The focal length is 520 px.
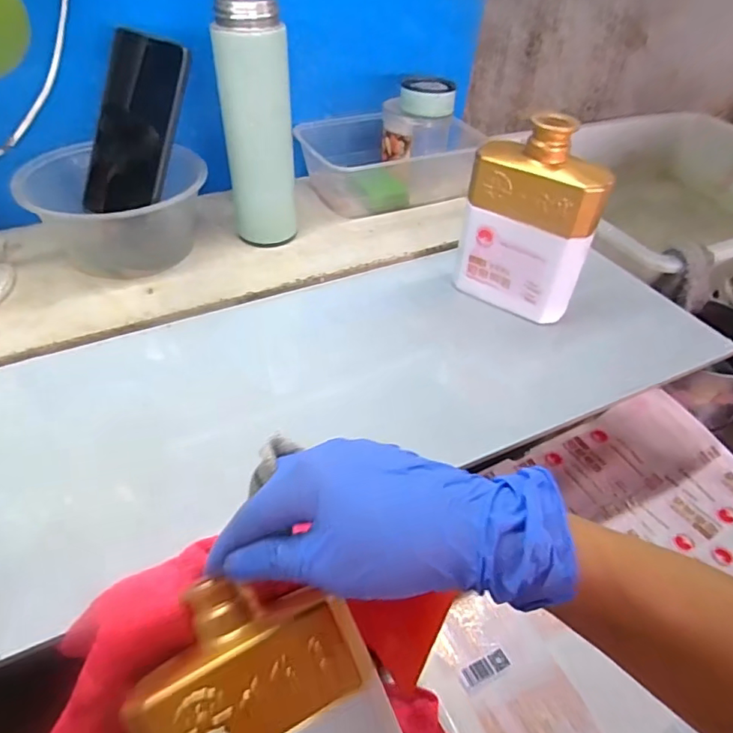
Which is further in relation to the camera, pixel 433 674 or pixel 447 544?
pixel 433 674

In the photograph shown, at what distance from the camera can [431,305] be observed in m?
0.53

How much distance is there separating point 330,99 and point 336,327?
0.30m

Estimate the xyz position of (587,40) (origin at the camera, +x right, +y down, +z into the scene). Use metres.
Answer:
(0.327, -0.481, 0.785)

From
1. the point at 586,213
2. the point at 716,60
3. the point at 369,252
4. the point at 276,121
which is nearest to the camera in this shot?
the point at 586,213

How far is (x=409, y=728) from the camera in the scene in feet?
1.08

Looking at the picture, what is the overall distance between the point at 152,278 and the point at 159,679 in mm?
362

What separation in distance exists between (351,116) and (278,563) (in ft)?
1.93

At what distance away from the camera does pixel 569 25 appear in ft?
2.45

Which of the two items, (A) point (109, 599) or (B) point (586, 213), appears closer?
(A) point (109, 599)

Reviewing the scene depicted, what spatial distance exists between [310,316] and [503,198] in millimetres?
208

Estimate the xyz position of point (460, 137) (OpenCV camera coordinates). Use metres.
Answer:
(0.119, -0.291, 0.671)

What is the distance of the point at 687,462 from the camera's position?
53.1cm

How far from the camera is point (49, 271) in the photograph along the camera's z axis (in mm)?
492

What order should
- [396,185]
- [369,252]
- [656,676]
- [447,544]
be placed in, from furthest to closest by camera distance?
[396,185]
[369,252]
[656,676]
[447,544]

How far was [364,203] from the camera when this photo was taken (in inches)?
24.33

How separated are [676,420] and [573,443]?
0.362 ft

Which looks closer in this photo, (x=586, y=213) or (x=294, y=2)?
(x=586, y=213)

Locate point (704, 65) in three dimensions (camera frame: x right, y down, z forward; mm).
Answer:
(592, -528, 933)

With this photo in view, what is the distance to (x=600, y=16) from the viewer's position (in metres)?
0.77

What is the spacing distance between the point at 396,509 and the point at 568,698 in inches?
11.02

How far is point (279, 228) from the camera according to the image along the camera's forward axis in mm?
560

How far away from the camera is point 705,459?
1.749 feet
